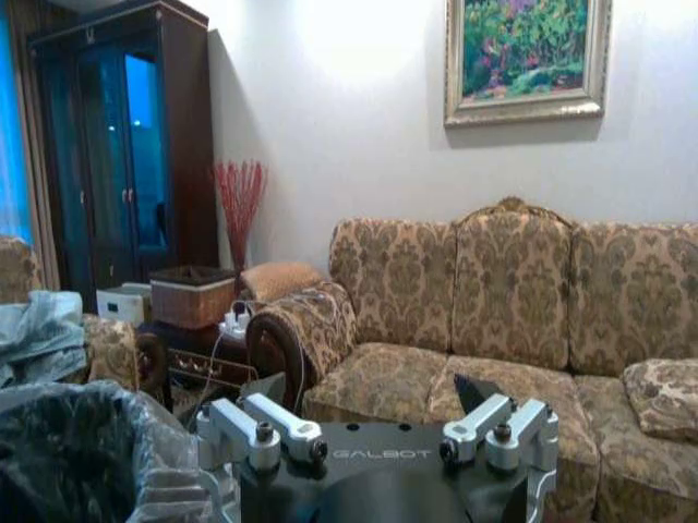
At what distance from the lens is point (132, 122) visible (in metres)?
2.577

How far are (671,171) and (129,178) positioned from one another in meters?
3.343

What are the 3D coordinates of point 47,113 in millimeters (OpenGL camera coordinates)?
(-2568, 957, -2987)

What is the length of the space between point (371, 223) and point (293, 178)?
2.498ft

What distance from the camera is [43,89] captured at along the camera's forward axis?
9.708 feet

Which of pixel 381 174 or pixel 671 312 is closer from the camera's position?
pixel 671 312

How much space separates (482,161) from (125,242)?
2622 mm

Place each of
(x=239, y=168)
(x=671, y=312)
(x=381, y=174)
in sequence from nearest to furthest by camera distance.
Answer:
(x=671, y=312), (x=381, y=174), (x=239, y=168)

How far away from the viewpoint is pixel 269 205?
2.643 metres

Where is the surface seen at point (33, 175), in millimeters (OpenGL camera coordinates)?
(-2761, 578, -3067)

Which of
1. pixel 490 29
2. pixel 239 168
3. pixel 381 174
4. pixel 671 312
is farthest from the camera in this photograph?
pixel 239 168

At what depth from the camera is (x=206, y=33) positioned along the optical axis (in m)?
2.688

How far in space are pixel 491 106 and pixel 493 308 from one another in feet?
2.843

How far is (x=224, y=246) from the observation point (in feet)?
9.410

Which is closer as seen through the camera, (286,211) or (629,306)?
(629,306)

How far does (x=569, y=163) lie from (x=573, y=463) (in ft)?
4.100

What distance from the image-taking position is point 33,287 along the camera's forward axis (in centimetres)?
153.2

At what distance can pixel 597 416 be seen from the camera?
1.288m

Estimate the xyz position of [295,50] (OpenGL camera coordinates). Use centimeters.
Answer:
(-38.9, 110.9, -244.2)

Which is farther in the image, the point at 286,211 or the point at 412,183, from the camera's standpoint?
the point at 286,211

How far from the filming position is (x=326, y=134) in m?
2.410

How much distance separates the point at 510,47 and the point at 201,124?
2.141 metres

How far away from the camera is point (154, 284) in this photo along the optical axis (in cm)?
204.8
